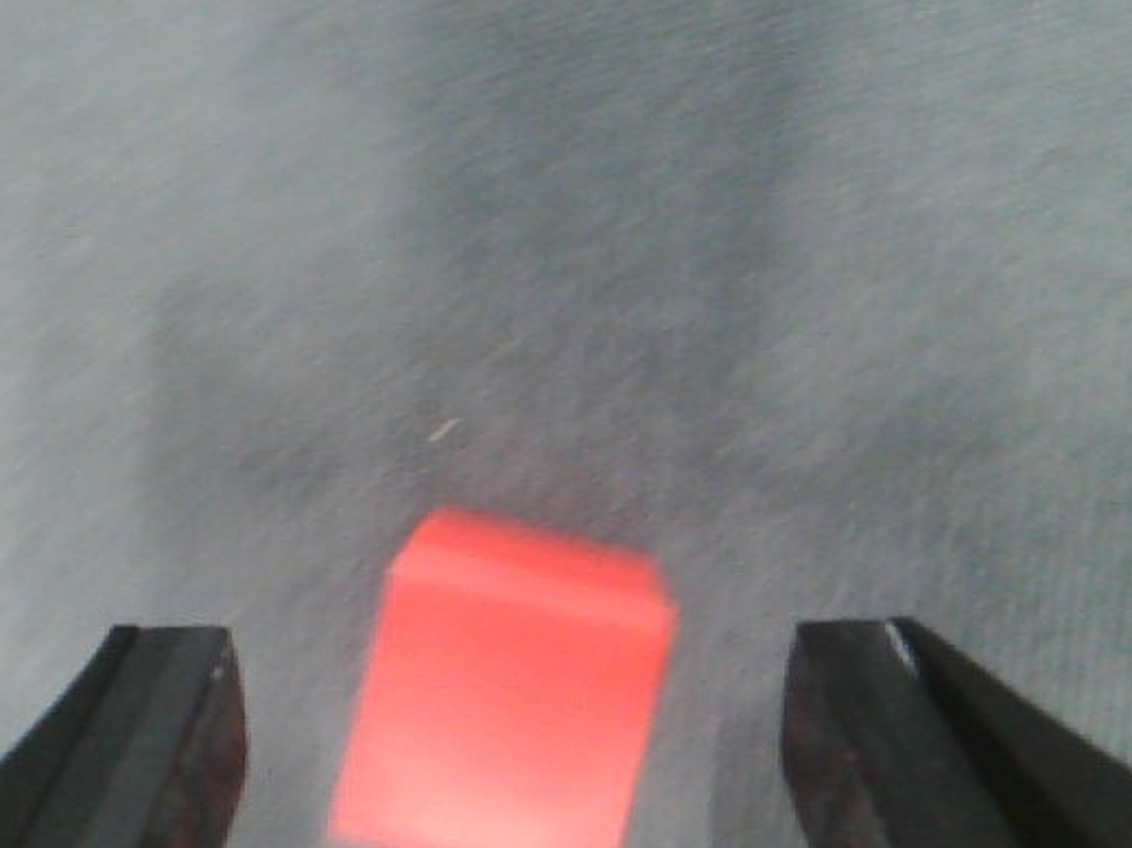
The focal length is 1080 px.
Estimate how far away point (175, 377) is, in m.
0.17
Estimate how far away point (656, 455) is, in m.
0.17
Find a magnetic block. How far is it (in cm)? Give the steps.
Pixel: (523, 641)
Opposite edges: (368, 671), (644, 738)
Span in the image = sqrt((644 - 368)^2 + (738 - 671)^2) = 284 px
Actual span: about 3.5 cm
Distance = focal length * actual span / span in the image = 1080 * 3.5 / 284 = 13.3 cm
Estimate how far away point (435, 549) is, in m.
0.14
